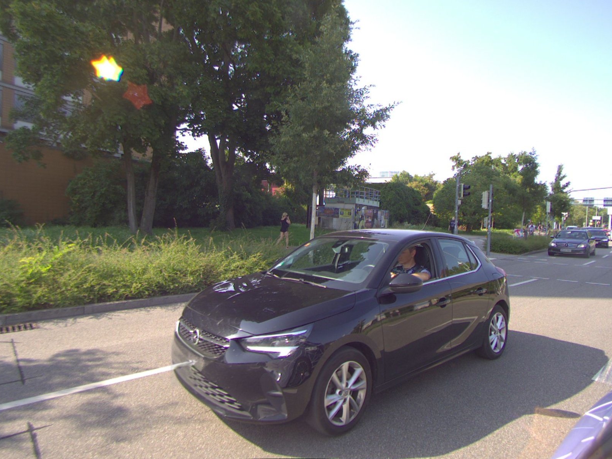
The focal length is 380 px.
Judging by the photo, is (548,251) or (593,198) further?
(593,198)

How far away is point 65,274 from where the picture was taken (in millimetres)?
6225

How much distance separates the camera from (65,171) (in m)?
22.6

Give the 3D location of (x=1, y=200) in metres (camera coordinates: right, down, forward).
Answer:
(-15.60, -1.45, 18.89)

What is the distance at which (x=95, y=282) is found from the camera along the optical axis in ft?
20.7

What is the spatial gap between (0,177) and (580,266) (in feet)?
90.2

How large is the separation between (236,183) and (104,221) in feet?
32.0

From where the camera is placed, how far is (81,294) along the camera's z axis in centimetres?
608

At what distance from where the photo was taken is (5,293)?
5593 millimetres

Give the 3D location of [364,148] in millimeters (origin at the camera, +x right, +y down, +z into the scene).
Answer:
(1857, -2495, 12163)

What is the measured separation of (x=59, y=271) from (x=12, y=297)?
0.86 m

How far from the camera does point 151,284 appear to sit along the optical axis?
6897mm

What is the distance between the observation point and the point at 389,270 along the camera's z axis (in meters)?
4.71

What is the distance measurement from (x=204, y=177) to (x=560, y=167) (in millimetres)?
29429

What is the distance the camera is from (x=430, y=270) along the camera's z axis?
4.04 m

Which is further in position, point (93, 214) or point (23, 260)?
point (93, 214)

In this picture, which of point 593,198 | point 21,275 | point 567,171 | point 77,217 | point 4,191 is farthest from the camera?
point 593,198

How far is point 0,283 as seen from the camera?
559 cm

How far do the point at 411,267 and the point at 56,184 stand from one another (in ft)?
79.7

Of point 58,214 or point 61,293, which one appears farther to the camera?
point 58,214

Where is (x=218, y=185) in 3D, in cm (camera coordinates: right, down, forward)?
(-515, -252, 2225)

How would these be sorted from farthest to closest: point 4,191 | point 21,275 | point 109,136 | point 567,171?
1. point 567,171
2. point 4,191
3. point 109,136
4. point 21,275

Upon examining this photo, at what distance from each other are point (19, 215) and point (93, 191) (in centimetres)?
386
